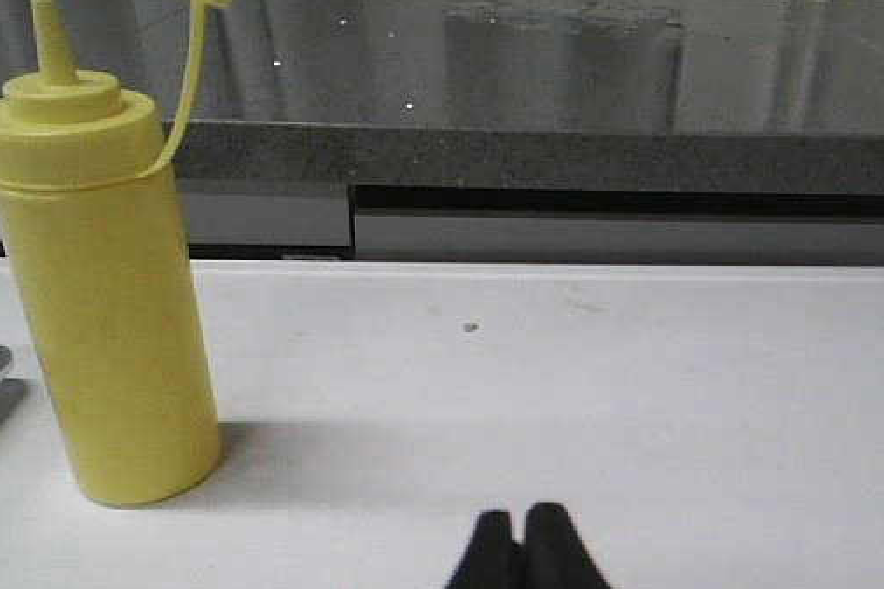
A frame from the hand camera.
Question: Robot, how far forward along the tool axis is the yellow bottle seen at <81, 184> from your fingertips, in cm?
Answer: 20.0cm.

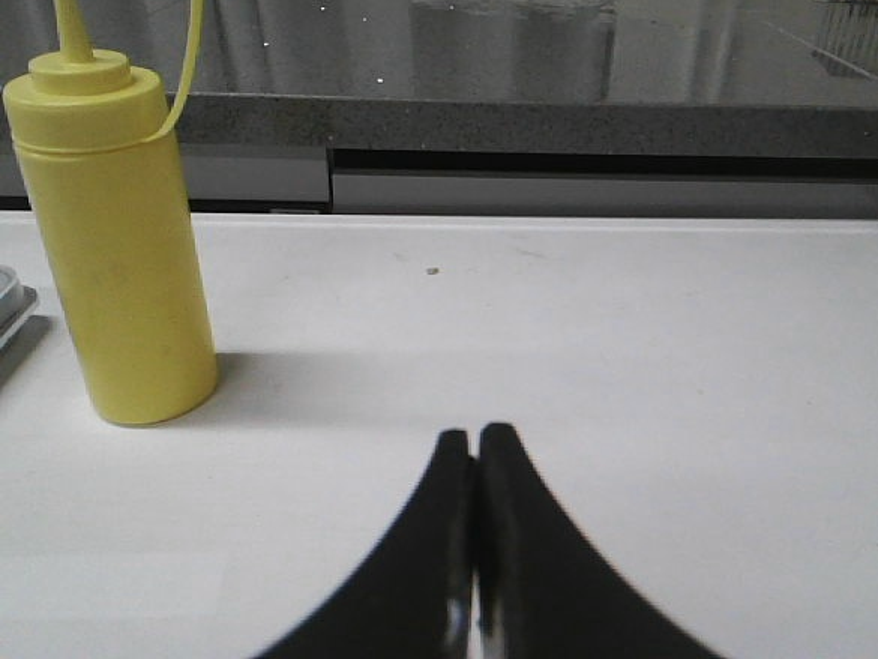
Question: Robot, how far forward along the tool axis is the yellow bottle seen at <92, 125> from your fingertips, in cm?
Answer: 19.8cm.

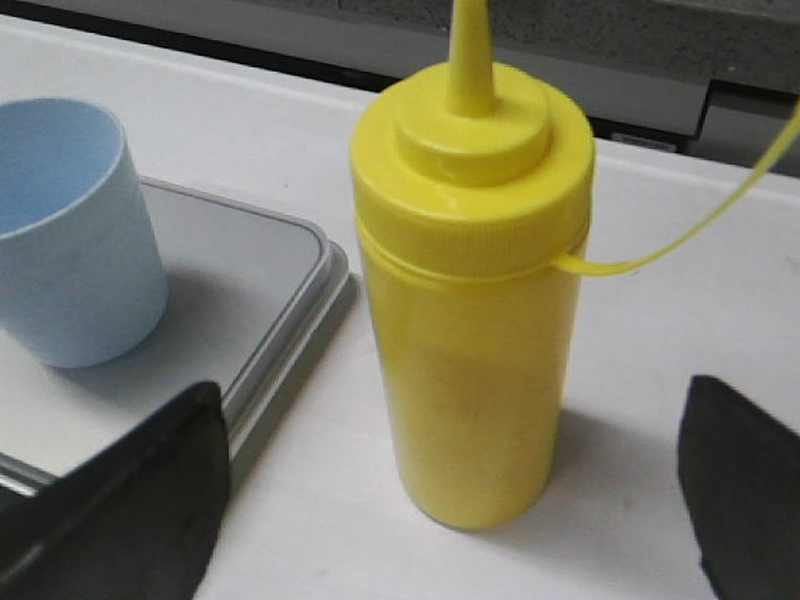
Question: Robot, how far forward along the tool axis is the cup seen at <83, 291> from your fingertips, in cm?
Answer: 12.1cm.

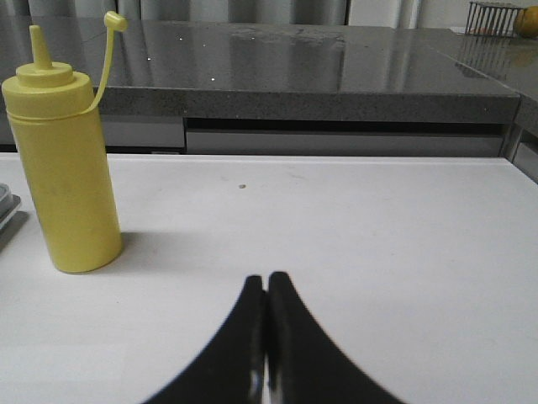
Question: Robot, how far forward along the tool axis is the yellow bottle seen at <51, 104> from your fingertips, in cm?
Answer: 19.7cm.

